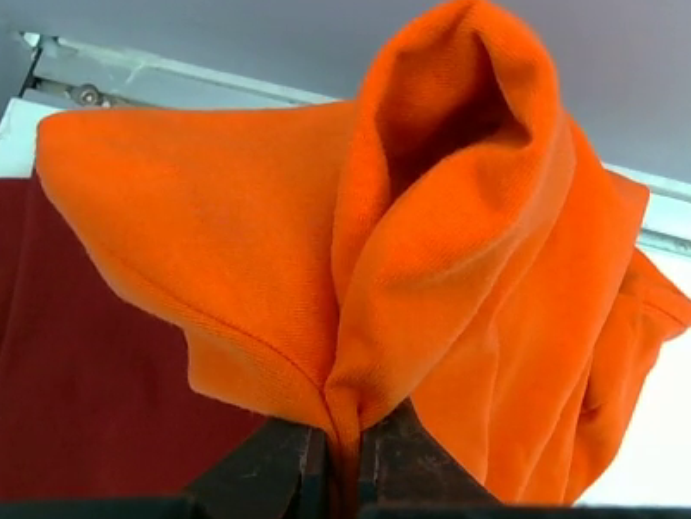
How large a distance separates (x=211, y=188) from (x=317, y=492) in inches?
2.57

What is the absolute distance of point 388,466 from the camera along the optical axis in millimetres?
86

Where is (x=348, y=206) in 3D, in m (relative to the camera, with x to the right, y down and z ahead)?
(0.001, -0.009, 0.110)

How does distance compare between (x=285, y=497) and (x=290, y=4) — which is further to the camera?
(x=290, y=4)

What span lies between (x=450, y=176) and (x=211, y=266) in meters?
0.043

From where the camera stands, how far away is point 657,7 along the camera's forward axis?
22.7cm

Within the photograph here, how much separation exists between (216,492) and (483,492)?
3.1 centimetres

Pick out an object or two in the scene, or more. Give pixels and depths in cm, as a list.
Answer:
- dark red cloth t-shirt (88, 361): 30.2 cm

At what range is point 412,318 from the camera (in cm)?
10.4

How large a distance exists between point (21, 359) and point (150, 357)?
0.194ft

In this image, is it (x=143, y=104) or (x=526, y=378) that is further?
(x=143, y=104)

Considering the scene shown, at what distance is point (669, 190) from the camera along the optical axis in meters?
0.332

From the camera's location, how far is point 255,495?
0.076 m

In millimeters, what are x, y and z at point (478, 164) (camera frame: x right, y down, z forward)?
(21, -15, 108)

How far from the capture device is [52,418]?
300mm

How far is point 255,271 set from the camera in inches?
4.51

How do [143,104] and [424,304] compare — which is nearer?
[424,304]

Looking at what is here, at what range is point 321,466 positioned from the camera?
0.087m
